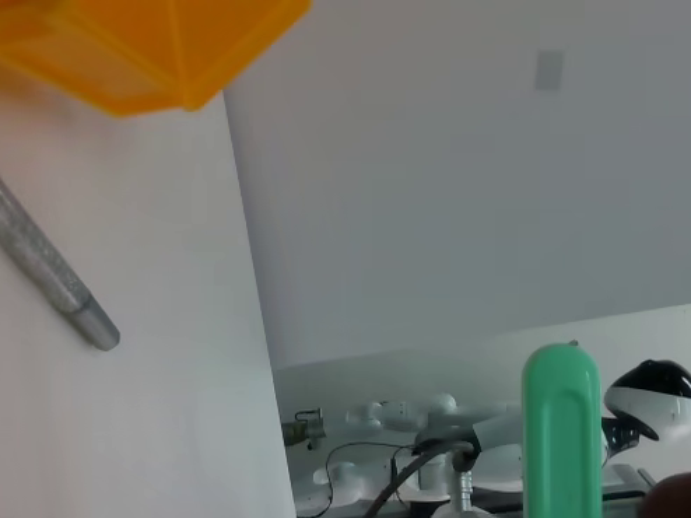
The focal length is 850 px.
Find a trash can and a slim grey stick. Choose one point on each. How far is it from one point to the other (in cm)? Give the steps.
Trash can: at (125, 48), depth ≈ 30.5 cm
Slim grey stick: at (32, 252), depth ≈ 32.5 cm
Gap in the image plane ≈ 8.1 cm
Depth gap = 32.5 - 30.5 = 2.0 cm
Straight-line distance = √(gap in the image plane² + depth gap²) = √(8.1² + 2.0²) = 8.3 cm
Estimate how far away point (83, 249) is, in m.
0.39
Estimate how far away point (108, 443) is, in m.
0.38
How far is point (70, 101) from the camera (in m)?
0.40
